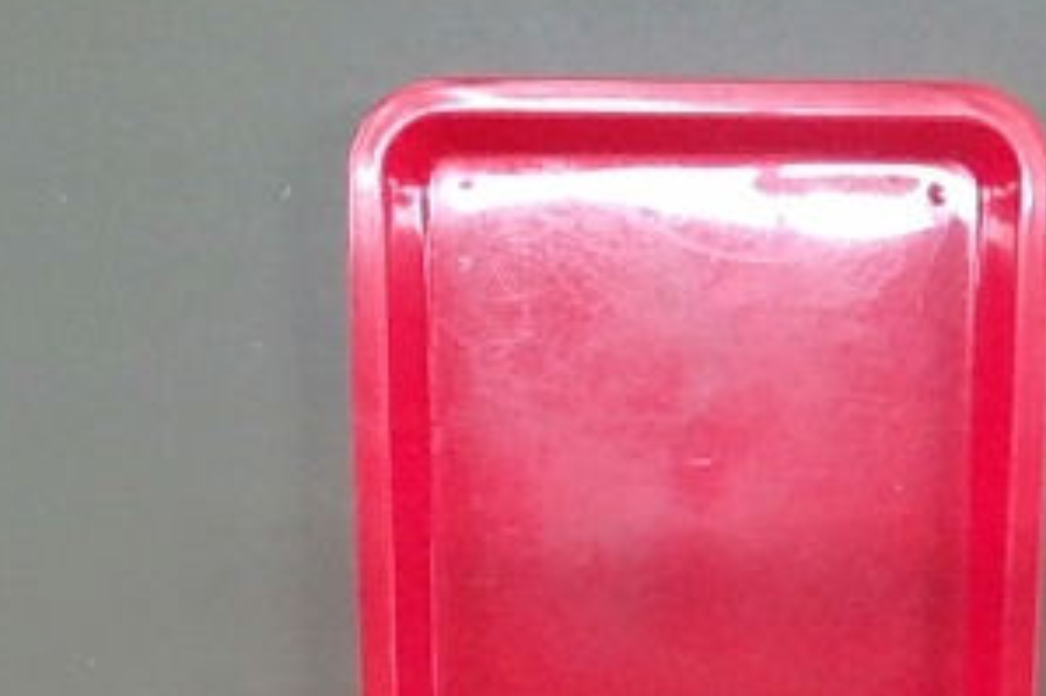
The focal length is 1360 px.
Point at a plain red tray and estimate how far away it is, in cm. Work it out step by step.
Location: (701, 515)
Edges: (358, 504), (1044, 511)
Size in the image = sqrt((1044 - 358)^2 + (511 - 504)^2) = 686 px
Real size: about 26.4 cm
Depth = focal length * real size / size in the image = 1360 * 26.4 / 686 = 52.3 cm
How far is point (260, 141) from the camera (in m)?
0.53
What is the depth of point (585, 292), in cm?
53.7
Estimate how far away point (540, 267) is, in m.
0.54
